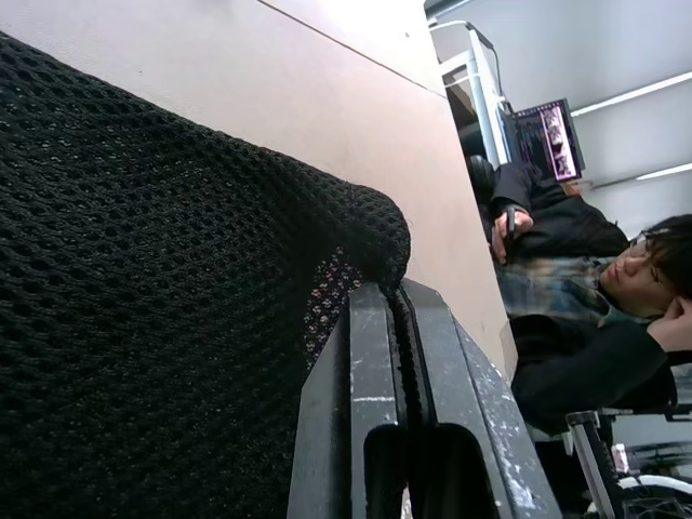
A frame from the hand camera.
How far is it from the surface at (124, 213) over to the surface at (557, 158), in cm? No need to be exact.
139 cm

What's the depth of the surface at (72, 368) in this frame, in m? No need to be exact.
0.08 m

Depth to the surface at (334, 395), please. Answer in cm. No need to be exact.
6 cm

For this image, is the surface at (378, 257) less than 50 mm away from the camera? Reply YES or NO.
NO

